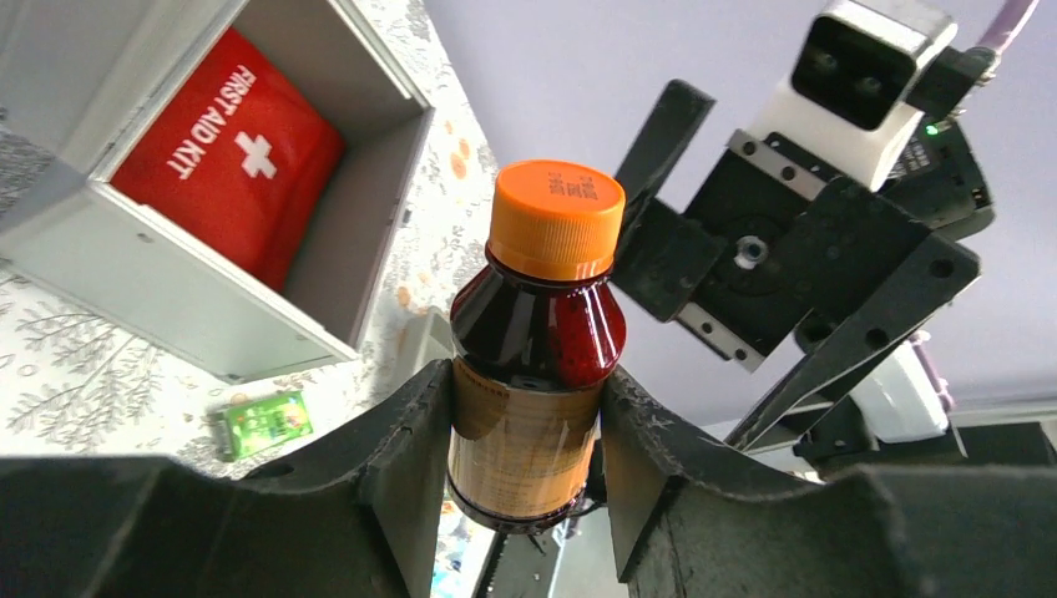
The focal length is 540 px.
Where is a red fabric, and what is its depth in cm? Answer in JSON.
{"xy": [200, 162], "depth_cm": 34.9}
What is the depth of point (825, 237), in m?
0.218
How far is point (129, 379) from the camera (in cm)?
31.8
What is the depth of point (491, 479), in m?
0.139
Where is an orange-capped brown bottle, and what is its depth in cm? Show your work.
Position in the image: (537, 318)
Endpoints: (456, 346), (622, 347)
Span in the image = √((622 - 456)² + (347 - 346)²) = 166 px
Actual span ≈ 3.9 cm
Distance = focal length × actual span / span in the image = 540 × 3.9 / 166 = 12.7 cm
